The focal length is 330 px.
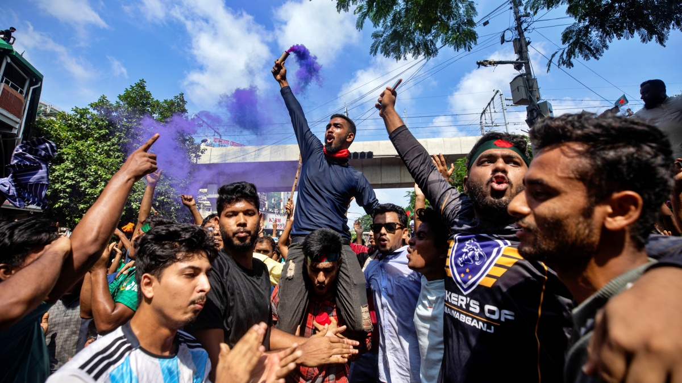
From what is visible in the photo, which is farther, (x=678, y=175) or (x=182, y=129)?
(x=182, y=129)

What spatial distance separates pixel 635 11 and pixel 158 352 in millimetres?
6211

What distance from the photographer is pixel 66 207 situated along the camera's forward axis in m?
14.9

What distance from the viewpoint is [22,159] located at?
292 cm

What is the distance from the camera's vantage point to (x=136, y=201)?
592 inches

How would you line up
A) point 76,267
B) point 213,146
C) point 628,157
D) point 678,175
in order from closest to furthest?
point 628,157
point 76,267
point 678,175
point 213,146

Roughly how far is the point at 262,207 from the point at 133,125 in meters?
47.5

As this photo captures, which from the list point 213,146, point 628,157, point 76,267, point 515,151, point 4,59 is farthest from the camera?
point 213,146

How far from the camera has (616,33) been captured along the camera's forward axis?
4473mm

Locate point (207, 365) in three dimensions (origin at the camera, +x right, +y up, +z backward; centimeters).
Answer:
(-81, -106, -200)

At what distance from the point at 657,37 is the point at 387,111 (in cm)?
433

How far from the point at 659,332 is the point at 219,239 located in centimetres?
407

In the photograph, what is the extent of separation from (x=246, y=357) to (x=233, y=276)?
1.15 metres

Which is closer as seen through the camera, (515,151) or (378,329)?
(515,151)

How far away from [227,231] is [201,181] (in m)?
19.3

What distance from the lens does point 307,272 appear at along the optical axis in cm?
306

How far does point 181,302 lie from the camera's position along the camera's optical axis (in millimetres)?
1828

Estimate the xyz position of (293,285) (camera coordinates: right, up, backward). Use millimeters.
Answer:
(-426, -842, -2957)

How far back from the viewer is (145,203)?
3447 mm

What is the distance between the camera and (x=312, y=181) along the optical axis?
11.2 ft

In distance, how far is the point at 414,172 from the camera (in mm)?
2434

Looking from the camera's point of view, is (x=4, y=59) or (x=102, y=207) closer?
(x=102, y=207)

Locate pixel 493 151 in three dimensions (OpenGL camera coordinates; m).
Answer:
(0.98, 0.26, -2.12)
